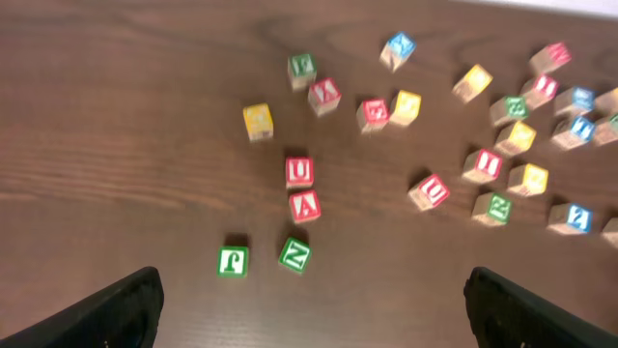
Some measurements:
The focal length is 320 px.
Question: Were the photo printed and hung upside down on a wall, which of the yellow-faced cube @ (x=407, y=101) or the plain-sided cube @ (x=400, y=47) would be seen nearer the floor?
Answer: The plain-sided cube.

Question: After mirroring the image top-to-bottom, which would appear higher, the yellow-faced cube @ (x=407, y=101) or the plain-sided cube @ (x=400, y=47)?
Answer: The yellow-faced cube.

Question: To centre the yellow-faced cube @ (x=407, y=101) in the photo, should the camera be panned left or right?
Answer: Right.

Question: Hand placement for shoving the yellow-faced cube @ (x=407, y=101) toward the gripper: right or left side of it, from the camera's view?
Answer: Right.

